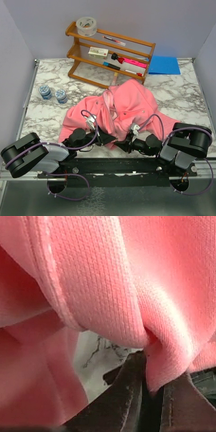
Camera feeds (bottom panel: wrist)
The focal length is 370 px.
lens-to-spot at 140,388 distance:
104 mm
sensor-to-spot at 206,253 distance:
86 mm
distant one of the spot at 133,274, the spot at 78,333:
the spot at 78,333
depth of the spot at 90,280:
79 mm
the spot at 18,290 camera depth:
96 mm
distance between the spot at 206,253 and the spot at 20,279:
46 mm
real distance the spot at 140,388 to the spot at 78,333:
131 mm
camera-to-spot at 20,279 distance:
95 mm
